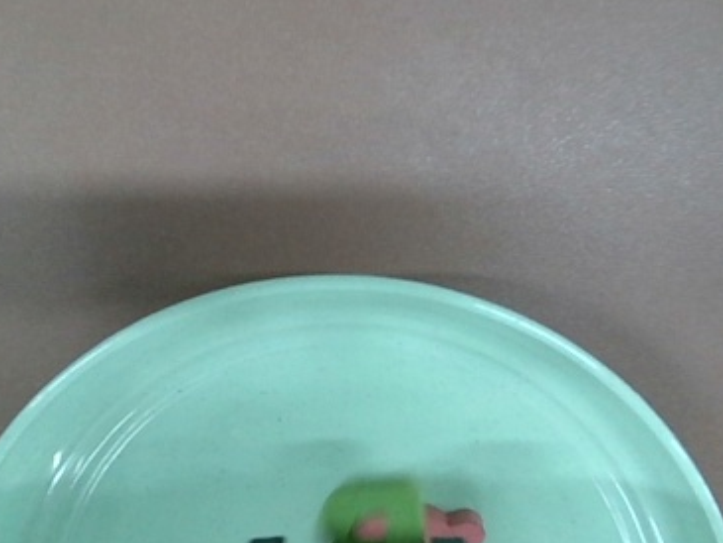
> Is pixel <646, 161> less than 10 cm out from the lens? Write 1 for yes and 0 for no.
0
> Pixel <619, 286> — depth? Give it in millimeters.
about 191 mm
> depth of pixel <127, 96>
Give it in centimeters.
about 19.4 cm
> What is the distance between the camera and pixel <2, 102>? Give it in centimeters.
about 19.7 cm
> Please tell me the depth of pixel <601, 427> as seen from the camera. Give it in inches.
about 7.1 in
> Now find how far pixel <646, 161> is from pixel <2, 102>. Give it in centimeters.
about 16.1 cm
